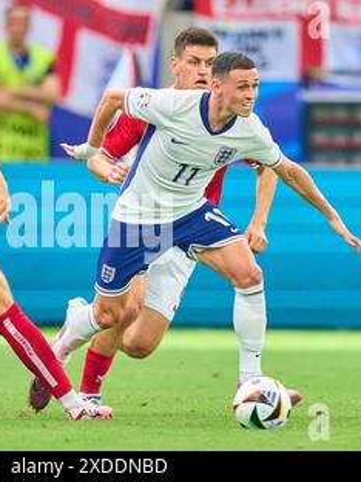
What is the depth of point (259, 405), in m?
9.71
